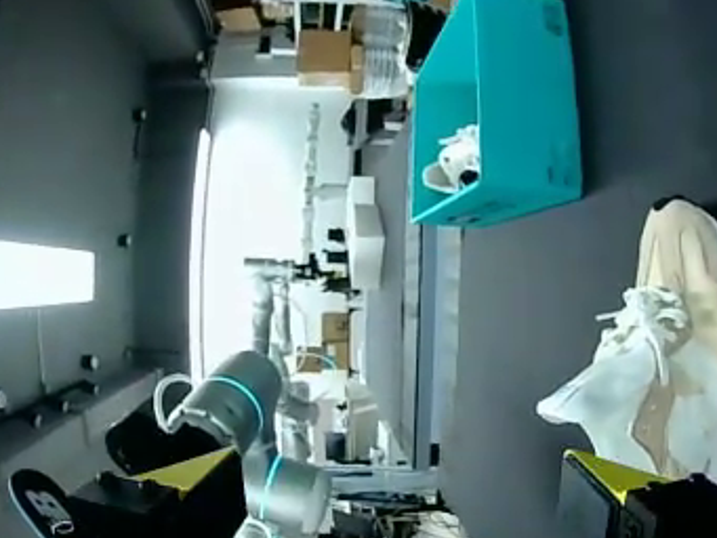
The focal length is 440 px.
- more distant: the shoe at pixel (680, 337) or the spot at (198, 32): the spot at (198, 32)
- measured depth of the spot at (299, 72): 9 feet
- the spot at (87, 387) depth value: 11 feet
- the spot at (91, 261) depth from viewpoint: 8 feet
